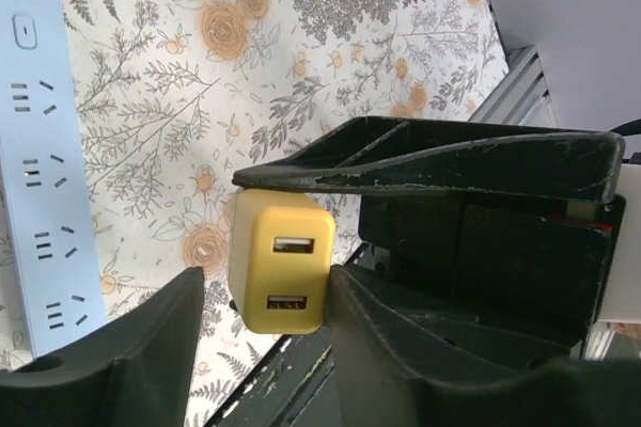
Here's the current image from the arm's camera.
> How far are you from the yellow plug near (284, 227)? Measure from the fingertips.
Approximately 0.023 meters.
